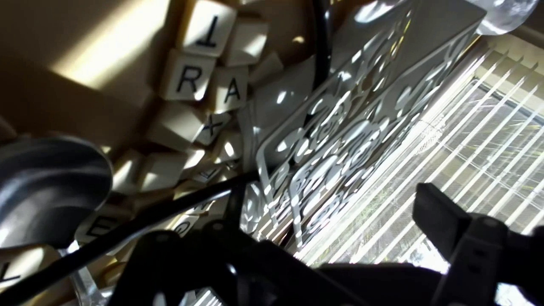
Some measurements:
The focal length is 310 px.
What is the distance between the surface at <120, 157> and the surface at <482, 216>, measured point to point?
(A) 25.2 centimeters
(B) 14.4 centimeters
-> B
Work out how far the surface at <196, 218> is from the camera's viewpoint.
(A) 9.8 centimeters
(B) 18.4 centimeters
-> B
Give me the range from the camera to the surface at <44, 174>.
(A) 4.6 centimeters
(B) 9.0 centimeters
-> B
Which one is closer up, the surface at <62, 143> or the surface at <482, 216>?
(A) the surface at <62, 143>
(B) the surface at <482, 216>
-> A
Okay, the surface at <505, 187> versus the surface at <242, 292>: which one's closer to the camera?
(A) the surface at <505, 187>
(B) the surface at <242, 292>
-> B
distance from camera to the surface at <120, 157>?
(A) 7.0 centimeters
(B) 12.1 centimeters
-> B
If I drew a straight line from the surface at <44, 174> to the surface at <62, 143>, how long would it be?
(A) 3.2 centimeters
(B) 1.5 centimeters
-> B
